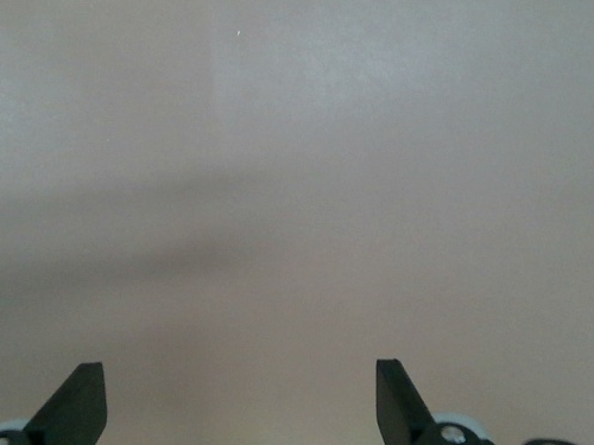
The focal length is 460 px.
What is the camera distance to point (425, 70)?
0.612 meters

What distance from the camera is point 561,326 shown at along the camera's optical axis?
2.319 feet

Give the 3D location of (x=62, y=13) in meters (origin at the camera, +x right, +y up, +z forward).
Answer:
(-0.311, 0.277, 0.577)

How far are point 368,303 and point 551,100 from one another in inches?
14.76

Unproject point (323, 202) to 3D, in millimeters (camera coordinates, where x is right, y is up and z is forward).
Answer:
(37, 29, 649)

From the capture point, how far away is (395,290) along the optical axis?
68.4 centimetres

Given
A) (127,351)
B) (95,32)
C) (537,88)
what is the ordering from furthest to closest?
(127,351) → (537,88) → (95,32)

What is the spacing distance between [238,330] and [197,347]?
0.223 ft

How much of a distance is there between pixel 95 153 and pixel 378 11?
0.428 m

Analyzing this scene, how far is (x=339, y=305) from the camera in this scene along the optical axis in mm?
687

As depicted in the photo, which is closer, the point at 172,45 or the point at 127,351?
the point at 172,45

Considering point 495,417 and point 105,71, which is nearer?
point 105,71

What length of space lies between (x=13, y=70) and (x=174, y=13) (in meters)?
0.234

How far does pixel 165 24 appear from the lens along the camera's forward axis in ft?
1.920

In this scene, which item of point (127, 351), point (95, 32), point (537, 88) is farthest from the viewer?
point (127, 351)

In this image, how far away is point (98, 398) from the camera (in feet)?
0.478

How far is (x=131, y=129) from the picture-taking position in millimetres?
617

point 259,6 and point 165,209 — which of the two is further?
point 165,209

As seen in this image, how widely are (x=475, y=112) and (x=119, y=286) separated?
562 mm

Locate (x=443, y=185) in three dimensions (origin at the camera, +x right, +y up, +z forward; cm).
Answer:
(20.3, 5.2, 65.0)

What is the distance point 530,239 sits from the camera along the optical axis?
0.672 metres

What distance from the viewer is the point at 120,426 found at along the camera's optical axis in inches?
28.62

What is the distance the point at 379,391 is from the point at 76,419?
92mm
